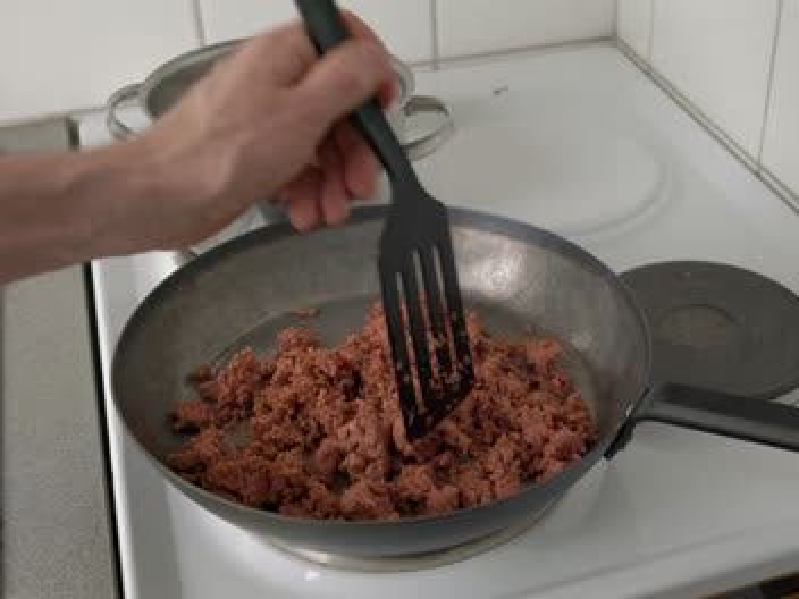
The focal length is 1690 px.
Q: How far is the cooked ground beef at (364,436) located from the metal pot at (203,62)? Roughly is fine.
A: About 409 millimetres.
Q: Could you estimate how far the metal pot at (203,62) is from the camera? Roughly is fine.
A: That's 1236 millimetres.
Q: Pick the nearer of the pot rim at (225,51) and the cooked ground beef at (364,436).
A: The cooked ground beef is the nearer one.
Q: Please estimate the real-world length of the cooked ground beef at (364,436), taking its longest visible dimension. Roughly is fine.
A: 236 millimetres end to end.
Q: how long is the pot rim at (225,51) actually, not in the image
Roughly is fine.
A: Maybe 192 millimetres.
